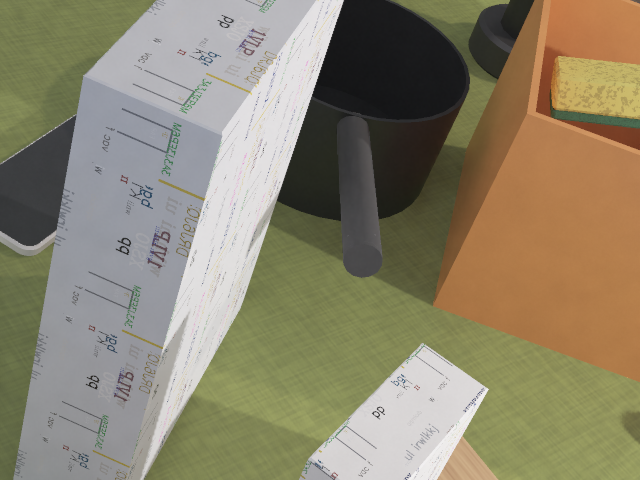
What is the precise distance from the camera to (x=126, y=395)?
0.533 metres

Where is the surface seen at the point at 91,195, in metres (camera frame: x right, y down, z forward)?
(-0.091, -0.018, 0.467)

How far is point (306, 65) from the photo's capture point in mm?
572

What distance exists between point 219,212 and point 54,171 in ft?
1.060

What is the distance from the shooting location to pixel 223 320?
690 millimetres

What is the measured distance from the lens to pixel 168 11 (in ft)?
1.573

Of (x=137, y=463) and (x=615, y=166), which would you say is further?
(x=615, y=166)

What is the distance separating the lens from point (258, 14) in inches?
19.57

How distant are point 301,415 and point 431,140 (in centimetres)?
23.3

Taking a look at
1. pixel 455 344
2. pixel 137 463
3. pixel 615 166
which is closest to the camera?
pixel 137 463

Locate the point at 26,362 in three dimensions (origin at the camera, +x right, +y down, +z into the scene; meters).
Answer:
(-0.170, 0.071, 0.677)

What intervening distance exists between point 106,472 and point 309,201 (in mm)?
317

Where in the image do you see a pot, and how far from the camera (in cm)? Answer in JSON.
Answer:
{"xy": [377, 82], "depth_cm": 95.0}

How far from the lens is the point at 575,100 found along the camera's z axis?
0.768m

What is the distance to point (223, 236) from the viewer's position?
0.543 m

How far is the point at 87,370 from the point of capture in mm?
531

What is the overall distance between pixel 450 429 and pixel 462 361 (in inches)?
11.15

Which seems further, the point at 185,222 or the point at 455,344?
the point at 455,344
